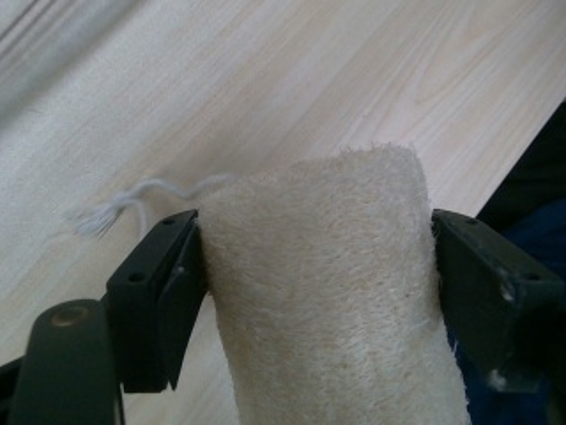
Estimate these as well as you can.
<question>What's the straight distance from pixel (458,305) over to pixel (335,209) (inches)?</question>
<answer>1.3 inches</answer>
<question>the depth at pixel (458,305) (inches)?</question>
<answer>3.1 inches</answer>
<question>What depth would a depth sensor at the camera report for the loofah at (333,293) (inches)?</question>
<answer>2.9 inches</answer>
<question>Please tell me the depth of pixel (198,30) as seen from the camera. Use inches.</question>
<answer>5.6 inches</answer>
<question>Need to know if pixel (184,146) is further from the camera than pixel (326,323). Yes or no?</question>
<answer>yes</answer>
